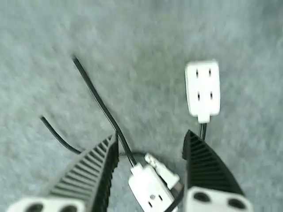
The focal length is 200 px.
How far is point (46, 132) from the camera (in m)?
0.21
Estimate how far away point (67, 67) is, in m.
0.21
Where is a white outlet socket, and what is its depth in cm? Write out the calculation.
Pixel: (203, 90)
Edges: (187, 93), (219, 91)
Apparent span = sqrt((219 - 187)**2 + (93 - 91)**2) = 32 px
True span ~ 3.0 cm
Distance = focal length * true span / apparent span = 200 * 3.0 / 32 = 18.8 cm
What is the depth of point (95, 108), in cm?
21.1
